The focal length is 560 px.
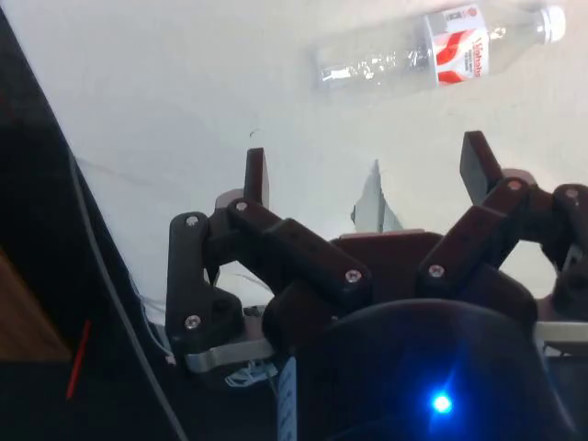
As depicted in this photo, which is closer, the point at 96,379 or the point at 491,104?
the point at 491,104

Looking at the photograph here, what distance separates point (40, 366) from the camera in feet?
5.348

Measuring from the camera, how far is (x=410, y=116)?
0.635m

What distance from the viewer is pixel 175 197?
28.94 inches

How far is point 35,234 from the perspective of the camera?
5.388 feet

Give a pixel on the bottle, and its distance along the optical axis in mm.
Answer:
(441,50), 508 mm

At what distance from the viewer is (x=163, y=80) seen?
60.1cm

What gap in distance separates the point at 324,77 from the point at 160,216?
0.332 metres

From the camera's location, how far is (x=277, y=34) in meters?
0.561

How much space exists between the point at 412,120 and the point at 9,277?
1.125 m

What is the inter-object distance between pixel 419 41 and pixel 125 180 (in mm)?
399

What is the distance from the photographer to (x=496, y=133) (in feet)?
2.142

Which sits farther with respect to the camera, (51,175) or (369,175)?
(51,175)

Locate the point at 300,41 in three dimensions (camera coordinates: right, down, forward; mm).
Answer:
(5, -190, 566)

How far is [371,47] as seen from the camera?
569 mm

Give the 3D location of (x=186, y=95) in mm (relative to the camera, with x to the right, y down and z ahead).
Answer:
(-119, -149, 615)

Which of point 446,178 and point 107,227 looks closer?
point 446,178

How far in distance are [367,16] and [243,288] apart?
461 millimetres
